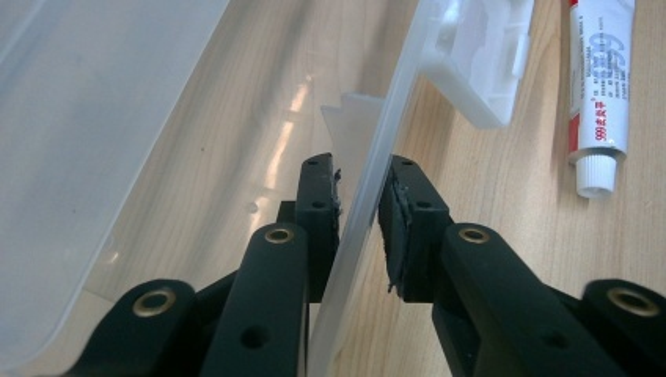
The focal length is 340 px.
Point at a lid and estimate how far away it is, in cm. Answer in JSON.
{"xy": [596, 167], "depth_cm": 15.3}
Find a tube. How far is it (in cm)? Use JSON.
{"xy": [602, 18], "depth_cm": 18.2}
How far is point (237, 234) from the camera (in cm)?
18.6
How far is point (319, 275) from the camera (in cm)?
8.4
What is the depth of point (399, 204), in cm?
8.8
